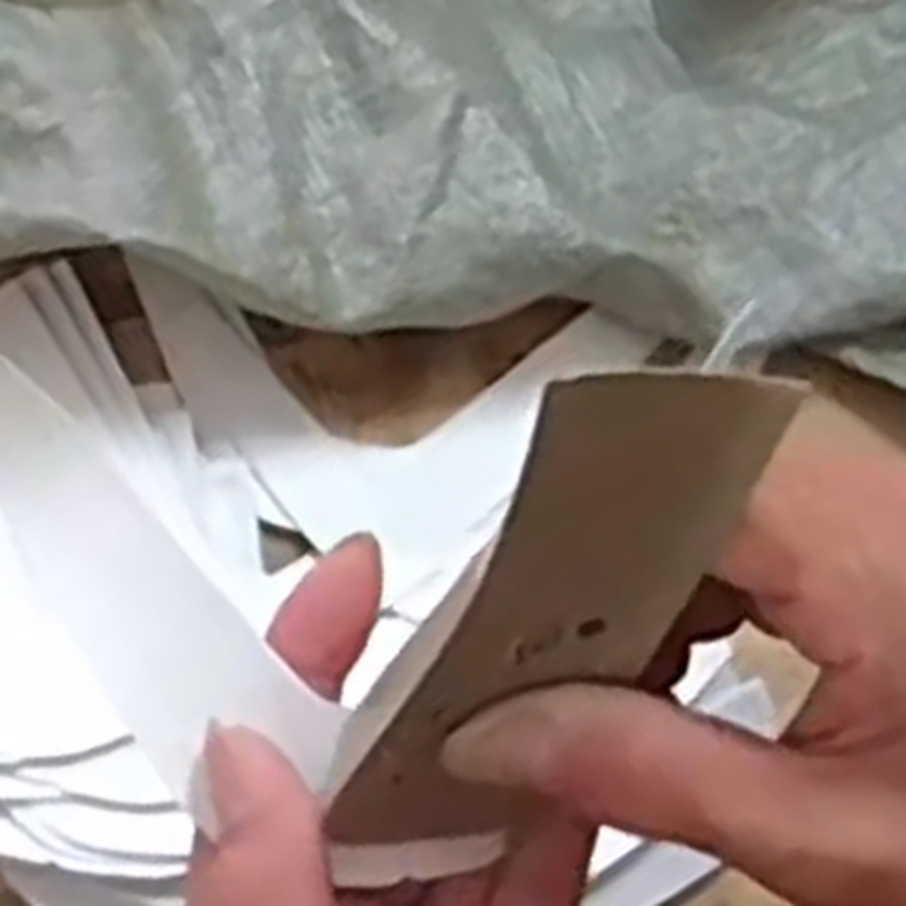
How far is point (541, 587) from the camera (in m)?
0.26
